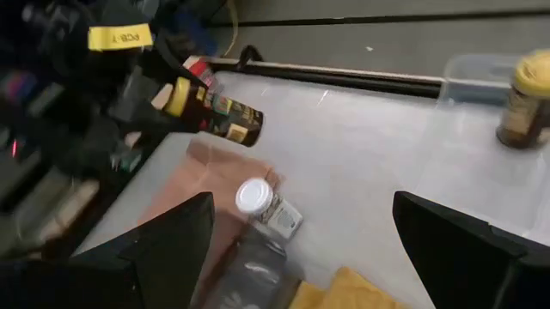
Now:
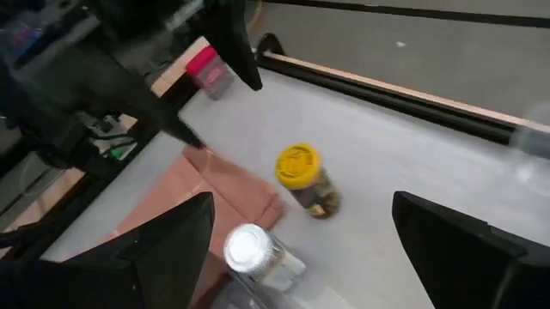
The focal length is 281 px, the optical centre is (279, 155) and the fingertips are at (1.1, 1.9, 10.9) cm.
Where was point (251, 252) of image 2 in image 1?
[257, 197]
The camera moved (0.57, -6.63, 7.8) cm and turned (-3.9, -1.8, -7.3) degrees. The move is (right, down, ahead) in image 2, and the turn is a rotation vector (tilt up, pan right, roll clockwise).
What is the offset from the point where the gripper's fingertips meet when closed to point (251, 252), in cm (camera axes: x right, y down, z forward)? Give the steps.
In image 1: (257, 197)
Lens distortion: small
Corrected for the turn = (257, 197) rotated by (3.9, 1.8, 7.3) degrees = (262, 175)
Disparity in y = 175 - 252 = -77 px
Pixels from centre = 175 - 155 = 20 px
Depth = (focal length * move down - pixels from centre * move ahead) / disparity = (281 * (-6.63) - 20 * 7.8) / (-77) = (-1863.03 - 156) / (-77) = -2019.03 / (-77) = 26.2 cm
Right of the camera = (x - centre x) * depth / focal length = (251 - 279) * 26.2 / 281 = -2.6 cm
Down from the camera = (y - centre y) * depth / focal length = (252 - 155) * 26.2 / 281 = 9.0 cm
Offset = (right, down, depth) - fingertips = (-2.6, 9.0, 26.2) - (1.1, 1.9, 10.9) = (-3.7, 7.1, 15.3) cm
Between the fingers? no
